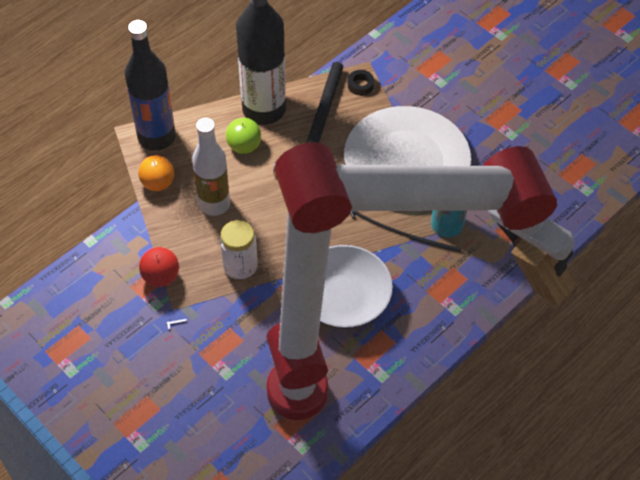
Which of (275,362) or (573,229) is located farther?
(573,229)

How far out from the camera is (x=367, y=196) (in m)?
1.425

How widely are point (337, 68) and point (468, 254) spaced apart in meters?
0.490

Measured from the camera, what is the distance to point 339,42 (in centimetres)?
344.0

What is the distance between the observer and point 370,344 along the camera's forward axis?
1.961m

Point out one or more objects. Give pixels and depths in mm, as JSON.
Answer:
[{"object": "bottle", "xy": [149, 93], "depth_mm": 2049}]

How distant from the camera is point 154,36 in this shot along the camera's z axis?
344.5 centimetres

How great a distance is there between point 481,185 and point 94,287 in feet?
2.725

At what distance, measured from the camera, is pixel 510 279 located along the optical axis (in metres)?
2.037

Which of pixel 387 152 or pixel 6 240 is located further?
pixel 6 240

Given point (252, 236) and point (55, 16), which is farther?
point (55, 16)

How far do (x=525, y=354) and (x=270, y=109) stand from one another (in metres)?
1.059

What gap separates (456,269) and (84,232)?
1338 millimetres

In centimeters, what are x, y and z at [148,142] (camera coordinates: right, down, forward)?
(-33.0, -18.8, 216.9)

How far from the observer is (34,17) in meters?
3.484

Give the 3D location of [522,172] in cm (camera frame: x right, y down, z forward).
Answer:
(27.1, -9.0, 150.8)

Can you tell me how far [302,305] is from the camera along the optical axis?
1607mm

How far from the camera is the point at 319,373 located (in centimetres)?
177.2
